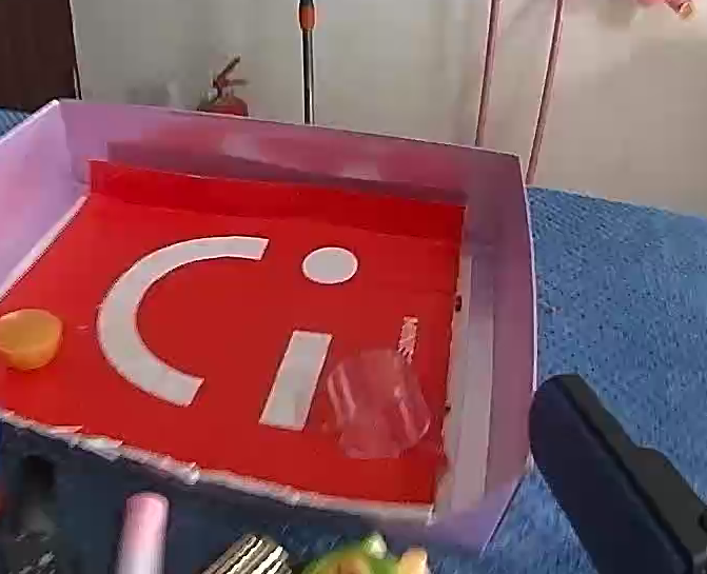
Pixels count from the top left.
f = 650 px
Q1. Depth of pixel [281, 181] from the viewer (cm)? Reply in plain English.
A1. The camera sees pixel [281, 181] at a depth of 40.6 centimeters.

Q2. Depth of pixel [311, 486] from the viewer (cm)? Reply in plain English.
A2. The camera sees pixel [311, 486] at a depth of 27.2 centimeters.

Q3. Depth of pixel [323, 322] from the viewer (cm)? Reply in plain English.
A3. The camera sees pixel [323, 322] at a depth of 35.3 centimeters.

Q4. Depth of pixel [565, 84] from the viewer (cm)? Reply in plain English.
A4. The camera sees pixel [565, 84] at a depth of 139.8 centimeters.

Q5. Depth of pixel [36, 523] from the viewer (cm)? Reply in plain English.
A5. The camera sees pixel [36, 523] at a depth of 22.5 centimeters.

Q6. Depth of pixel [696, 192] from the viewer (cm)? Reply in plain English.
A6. The camera sees pixel [696, 192] at a depth of 150.8 centimeters.

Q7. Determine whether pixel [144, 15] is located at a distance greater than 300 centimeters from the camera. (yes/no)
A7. No.

